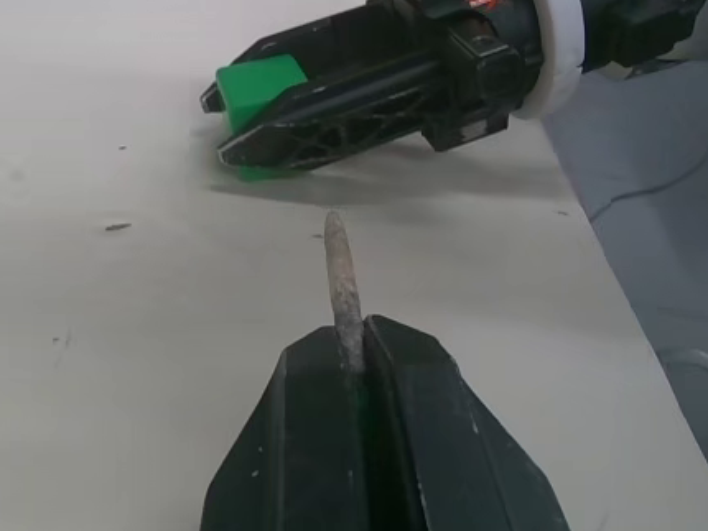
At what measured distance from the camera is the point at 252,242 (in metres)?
0.201

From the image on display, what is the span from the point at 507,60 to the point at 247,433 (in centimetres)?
15.9

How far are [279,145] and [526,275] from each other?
0.090m

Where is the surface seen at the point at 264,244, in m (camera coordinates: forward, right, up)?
(0.202, -0.028, 0.007)

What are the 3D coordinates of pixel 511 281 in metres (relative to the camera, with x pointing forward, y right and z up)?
(0.213, 0.050, -0.005)

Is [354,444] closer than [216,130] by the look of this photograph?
Yes

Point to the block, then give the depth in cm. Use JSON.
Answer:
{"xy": [257, 89], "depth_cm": 21.2}

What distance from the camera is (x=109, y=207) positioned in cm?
20.0

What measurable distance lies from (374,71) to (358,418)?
0.154 m

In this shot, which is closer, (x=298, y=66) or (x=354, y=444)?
(x=354, y=444)

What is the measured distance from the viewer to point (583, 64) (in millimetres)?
234

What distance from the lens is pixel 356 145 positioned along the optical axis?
0.216 meters

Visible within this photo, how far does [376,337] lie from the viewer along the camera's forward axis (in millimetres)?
86

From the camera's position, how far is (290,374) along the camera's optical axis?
7.7 cm

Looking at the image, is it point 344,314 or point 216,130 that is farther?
point 216,130

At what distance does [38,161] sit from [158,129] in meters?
0.045

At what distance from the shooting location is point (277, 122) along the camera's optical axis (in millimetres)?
200

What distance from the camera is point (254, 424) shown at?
7.3 cm
